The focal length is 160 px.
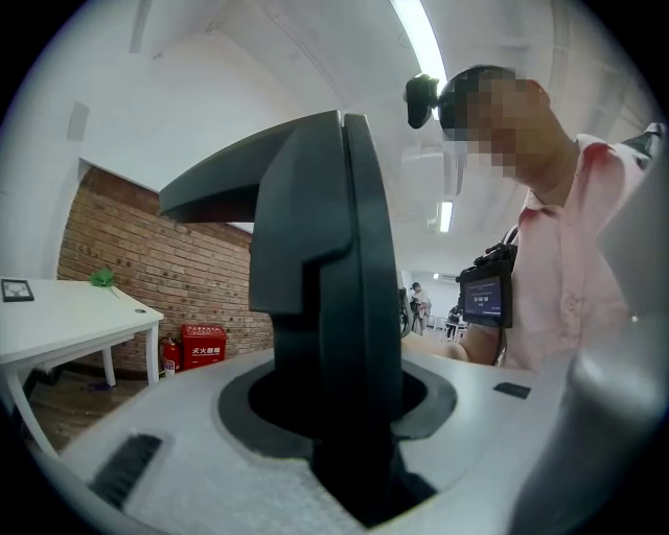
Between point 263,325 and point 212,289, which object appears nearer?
point 212,289

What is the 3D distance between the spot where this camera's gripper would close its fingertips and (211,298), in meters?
1.489

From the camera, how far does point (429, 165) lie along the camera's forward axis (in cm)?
171.0

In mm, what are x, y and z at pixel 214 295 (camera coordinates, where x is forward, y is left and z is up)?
(1155, 1032, -257)

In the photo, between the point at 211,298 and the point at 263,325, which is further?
the point at 263,325

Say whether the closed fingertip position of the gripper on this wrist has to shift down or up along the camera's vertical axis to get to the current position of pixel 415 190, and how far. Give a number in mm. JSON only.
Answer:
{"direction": "up", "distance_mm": 1314}

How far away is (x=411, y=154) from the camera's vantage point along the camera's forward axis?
168.2 cm

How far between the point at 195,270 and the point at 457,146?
2.894 metres

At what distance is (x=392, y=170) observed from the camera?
2.232 meters

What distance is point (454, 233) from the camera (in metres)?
3.072

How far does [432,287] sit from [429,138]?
17.465 feet

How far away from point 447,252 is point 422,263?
3.000 feet

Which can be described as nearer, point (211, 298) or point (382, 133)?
point (211, 298)

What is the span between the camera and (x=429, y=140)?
1.452 meters

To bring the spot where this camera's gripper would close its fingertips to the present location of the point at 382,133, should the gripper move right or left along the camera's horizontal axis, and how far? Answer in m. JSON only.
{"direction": "right", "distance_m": 0.603}

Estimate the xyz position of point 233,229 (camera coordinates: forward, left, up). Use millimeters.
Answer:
(1248, 901, 323)

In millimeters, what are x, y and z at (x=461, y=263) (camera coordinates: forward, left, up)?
(3954, -3779, 48)

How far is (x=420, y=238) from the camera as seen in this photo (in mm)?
3737

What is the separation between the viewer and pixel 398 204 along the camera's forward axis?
2.905 metres

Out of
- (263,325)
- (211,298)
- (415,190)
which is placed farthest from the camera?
(415,190)

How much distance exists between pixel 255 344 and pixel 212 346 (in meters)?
0.602

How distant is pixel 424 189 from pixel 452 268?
322.5 centimetres

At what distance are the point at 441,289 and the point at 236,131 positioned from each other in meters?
6.978

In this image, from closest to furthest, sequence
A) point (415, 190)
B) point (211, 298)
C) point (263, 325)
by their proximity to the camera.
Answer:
point (211, 298)
point (263, 325)
point (415, 190)

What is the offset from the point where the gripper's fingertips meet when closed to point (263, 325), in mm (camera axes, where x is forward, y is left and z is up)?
(1480, 787, -611)

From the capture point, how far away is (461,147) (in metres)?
1.259

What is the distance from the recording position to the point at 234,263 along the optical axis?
1.287 metres
